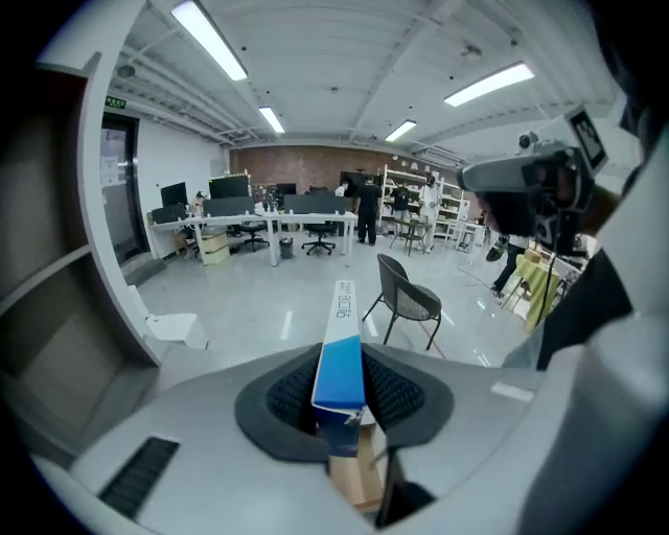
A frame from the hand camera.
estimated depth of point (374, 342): 1.2 m
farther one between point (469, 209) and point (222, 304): Point (469, 209)
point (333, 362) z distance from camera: 0.1 m
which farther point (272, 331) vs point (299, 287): Point (299, 287)
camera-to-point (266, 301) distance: 1.6 m
